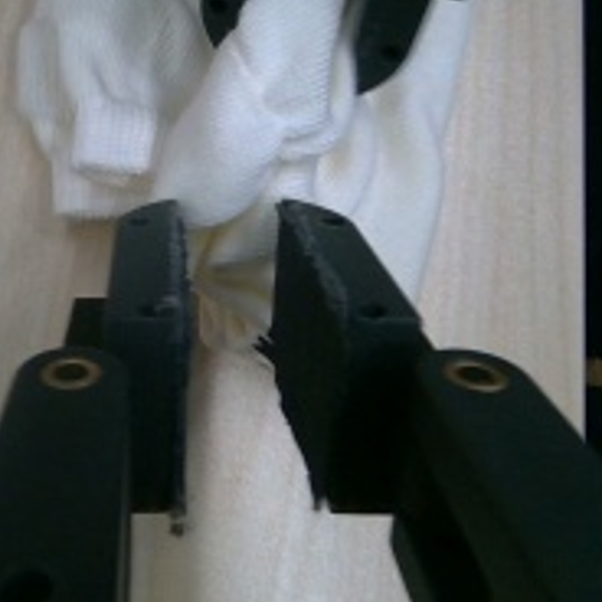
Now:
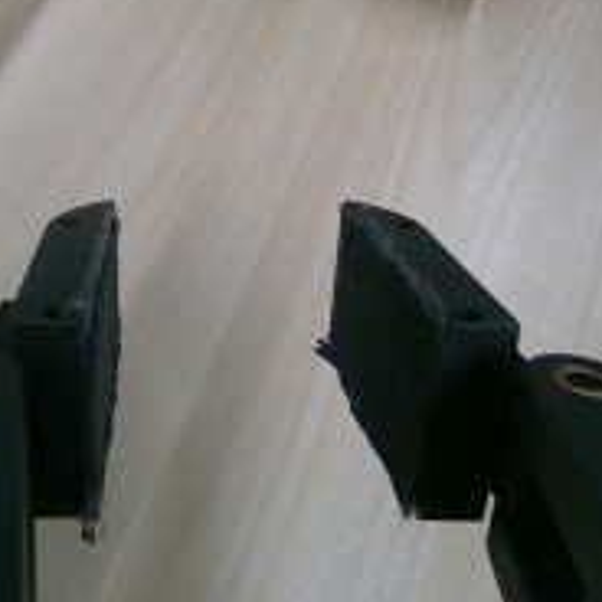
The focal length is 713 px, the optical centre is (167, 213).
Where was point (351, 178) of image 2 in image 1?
hidden
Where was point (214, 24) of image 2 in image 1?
out of view
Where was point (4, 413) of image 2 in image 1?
on the gripper
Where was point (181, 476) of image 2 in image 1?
out of view
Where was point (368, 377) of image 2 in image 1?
on the gripper
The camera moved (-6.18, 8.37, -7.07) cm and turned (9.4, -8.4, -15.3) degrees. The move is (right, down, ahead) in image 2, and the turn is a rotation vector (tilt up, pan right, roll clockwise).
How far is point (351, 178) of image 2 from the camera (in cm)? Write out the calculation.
Match in image 1: hidden, so can't triangulate
Depth by eye ≈ 18.2 cm
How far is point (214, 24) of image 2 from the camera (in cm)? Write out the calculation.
Match in image 1: out of view, so can't triangulate
Depth by eye ≈ 19.6 cm
